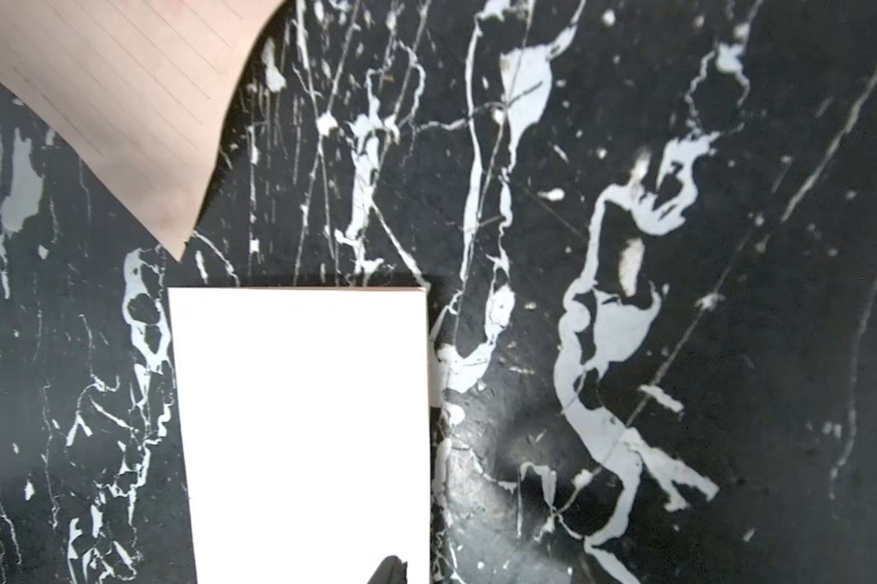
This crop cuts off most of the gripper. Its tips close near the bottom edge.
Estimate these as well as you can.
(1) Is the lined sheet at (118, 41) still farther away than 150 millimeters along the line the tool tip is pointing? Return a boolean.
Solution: False
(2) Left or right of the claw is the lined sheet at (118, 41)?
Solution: Left
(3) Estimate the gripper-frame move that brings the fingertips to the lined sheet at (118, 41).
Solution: 132 millimeters left, 109 millimeters up and 111 millimeters forward
